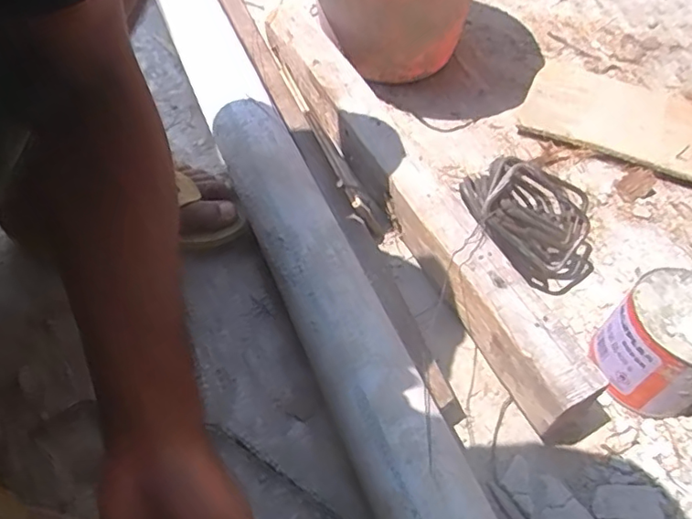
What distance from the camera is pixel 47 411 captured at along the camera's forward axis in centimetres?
47.8

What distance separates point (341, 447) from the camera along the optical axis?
46.0 centimetres

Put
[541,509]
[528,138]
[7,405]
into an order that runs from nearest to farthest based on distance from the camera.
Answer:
[541,509], [7,405], [528,138]

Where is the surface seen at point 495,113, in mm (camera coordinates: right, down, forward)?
(195, -189, 723)

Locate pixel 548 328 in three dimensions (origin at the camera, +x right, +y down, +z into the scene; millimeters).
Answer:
(161, 55, 444)

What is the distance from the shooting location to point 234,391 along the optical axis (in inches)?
19.54

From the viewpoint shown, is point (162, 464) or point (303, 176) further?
point (303, 176)

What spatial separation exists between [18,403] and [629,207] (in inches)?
25.36

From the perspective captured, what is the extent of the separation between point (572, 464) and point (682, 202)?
0.36 metres

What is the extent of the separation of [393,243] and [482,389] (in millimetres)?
173

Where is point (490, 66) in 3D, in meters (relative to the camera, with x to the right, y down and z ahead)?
(0.203, -0.271, 0.781)

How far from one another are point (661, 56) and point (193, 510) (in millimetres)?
849

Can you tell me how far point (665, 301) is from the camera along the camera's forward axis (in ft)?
1.52

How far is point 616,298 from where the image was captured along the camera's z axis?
1.814 feet

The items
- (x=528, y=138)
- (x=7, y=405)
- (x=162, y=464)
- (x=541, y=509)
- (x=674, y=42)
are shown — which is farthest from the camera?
(x=674, y=42)

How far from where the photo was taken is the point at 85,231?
344 mm

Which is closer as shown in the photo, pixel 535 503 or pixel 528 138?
pixel 535 503

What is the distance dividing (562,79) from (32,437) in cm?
71.2

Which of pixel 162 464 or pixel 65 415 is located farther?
pixel 65 415

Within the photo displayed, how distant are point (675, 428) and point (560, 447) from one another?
0.10 meters

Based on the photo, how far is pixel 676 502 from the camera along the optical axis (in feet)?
1.44

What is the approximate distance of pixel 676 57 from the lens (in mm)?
809

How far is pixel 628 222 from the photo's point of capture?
0.63m
